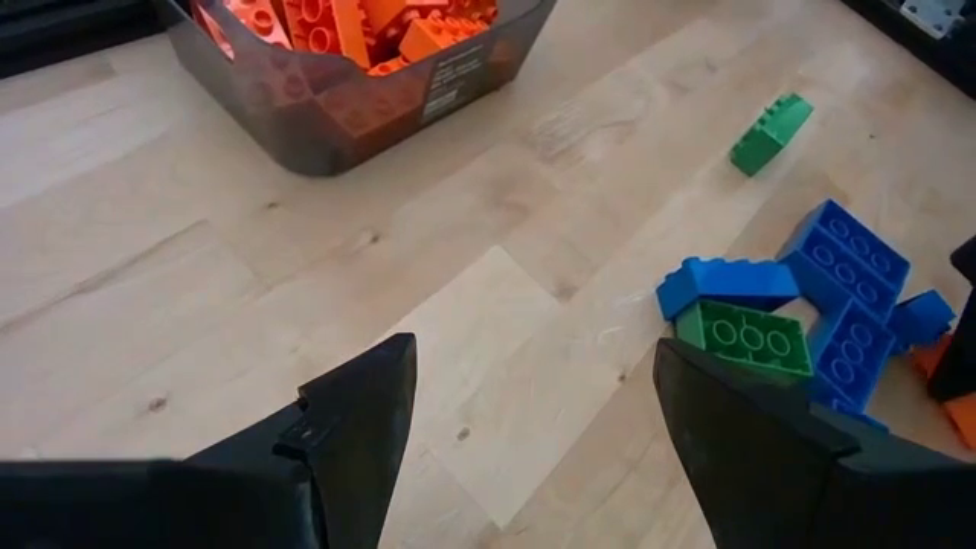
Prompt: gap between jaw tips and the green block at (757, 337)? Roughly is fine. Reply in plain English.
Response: I estimate 198 mm.

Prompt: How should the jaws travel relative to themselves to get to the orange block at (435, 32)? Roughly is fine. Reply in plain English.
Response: Roughly 40 mm left, 90 mm up and 191 mm forward.

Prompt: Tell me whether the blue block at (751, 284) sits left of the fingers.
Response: no

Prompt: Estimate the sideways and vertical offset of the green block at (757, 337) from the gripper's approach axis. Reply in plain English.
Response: Aligning the claw with the green block at (757, 337) in the end effector's frame takes 129 mm right and 61 mm down.

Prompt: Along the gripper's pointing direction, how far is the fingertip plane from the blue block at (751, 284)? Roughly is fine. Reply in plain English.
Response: Still 145 mm.

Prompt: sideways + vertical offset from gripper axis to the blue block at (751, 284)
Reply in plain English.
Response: The in-plane displacement from the gripper axis to the blue block at (751, 284) amounts to 125 mm right and 34 mm down.

